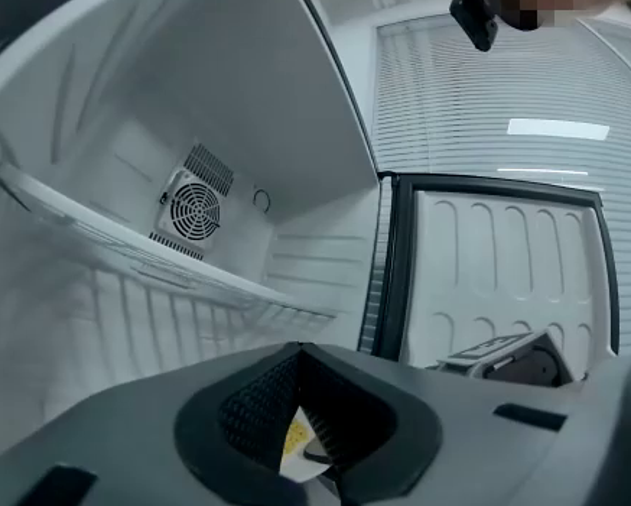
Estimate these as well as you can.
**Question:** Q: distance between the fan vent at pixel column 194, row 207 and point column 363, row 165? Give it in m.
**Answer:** 0.263

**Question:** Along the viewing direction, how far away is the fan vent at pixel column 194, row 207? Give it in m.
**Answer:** 0.266

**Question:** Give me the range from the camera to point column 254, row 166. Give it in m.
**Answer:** 0.355

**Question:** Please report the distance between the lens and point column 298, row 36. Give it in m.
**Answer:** 0.156

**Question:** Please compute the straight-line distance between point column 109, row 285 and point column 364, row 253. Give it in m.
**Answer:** 0.351

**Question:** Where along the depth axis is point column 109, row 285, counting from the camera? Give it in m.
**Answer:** 0.186

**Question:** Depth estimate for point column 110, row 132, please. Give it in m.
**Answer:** 0.162

